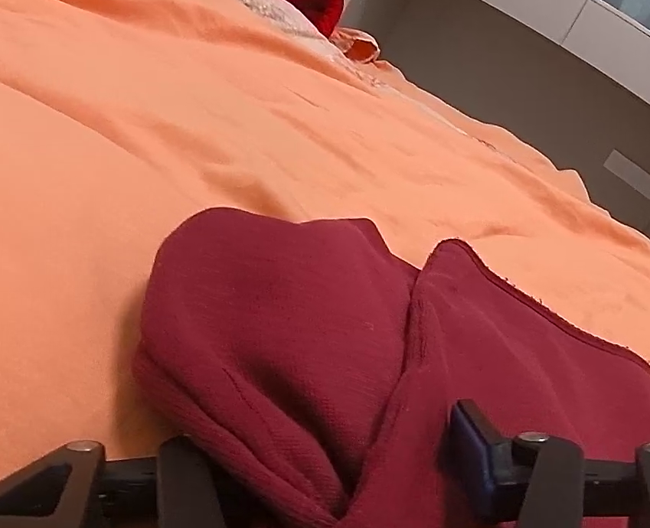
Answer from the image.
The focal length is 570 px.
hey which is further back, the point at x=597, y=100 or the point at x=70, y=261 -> point at x=597, y=100
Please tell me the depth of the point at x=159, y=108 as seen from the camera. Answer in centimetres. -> 30.2
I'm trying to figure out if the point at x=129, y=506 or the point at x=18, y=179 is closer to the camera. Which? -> point at x=129, y=506
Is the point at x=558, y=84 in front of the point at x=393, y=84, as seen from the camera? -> nope
